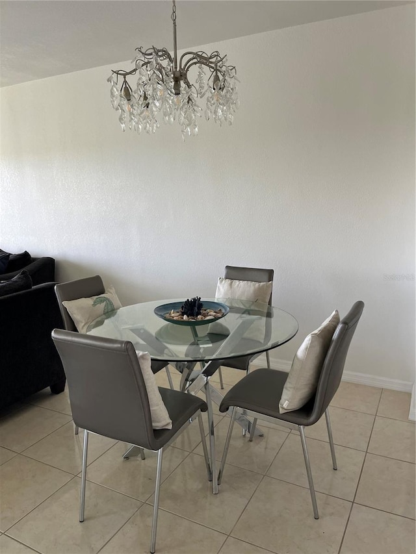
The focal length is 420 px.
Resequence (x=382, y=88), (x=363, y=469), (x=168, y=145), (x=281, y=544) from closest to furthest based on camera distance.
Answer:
(x=281, y=544)
(x=363, y=469)
(x=382, y=88)
(x=168, y=145)

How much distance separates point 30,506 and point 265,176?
2652 mm

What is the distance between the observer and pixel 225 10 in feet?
9.18

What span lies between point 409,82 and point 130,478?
2.99 m

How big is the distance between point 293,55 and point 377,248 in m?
1.54

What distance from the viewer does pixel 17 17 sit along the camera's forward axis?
286cm

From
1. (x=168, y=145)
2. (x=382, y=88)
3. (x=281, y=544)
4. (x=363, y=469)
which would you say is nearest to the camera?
(x=281, y=544)

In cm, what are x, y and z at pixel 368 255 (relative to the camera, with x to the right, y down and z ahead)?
(118, -16, 310)

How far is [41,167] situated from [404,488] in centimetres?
424

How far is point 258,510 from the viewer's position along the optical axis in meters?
1.98

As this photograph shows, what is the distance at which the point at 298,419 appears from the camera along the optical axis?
6.18ft

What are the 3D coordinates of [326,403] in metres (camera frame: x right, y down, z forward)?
(0.54, 0.58, 1.92)

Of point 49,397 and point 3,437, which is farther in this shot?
point 49,397

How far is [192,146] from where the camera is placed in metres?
3.59

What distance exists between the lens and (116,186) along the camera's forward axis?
403 cm

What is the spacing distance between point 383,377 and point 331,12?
8.58 ft

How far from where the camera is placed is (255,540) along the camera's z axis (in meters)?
1.80

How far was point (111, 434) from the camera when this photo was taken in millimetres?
1804

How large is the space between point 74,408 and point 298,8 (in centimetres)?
279

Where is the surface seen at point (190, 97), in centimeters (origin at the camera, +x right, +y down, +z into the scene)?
(-9, -93, 220)

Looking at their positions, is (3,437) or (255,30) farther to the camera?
(255,30)

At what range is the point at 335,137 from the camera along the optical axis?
121 inches

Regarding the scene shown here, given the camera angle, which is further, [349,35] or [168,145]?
[168,145]
